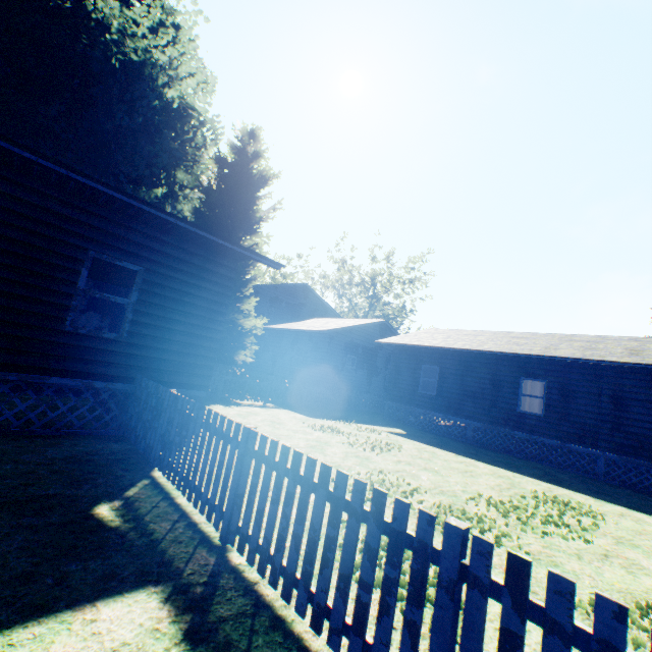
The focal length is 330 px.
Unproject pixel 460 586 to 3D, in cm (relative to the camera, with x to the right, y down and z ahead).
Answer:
(85, 164, 205)

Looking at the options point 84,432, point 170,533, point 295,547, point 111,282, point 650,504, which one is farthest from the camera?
point 111,282

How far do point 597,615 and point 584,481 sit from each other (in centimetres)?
1367

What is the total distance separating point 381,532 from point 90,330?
21.8 ft

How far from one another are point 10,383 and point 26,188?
342cm

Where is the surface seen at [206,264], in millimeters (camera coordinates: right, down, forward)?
(-2940, -1514, 8008)

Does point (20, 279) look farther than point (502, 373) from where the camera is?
No

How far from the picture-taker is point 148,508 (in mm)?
4109

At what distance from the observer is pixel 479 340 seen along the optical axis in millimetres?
17938

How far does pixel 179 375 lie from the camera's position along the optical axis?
7.65 meters

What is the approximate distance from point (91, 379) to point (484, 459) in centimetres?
1272

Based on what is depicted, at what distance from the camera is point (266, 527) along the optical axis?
3.24 m

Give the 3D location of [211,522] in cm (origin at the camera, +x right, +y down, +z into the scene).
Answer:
(-138, 237, 393)

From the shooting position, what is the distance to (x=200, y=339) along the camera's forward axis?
26.1 ft

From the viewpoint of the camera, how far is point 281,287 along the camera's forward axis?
3055 centimetres

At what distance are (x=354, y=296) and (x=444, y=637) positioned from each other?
53.5 meters

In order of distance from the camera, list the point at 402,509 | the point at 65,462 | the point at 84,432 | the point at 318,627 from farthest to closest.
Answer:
the point at 84,432 > the point at 65,462 > the point at 318,627 > the point at 402,509

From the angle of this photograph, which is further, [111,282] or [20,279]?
[111,282]

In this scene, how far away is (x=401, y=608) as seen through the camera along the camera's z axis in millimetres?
3102

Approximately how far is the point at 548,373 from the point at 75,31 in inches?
1097

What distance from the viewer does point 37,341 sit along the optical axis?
5.87 meters

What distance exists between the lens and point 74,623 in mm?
2338

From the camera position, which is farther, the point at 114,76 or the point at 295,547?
the point at 114,76
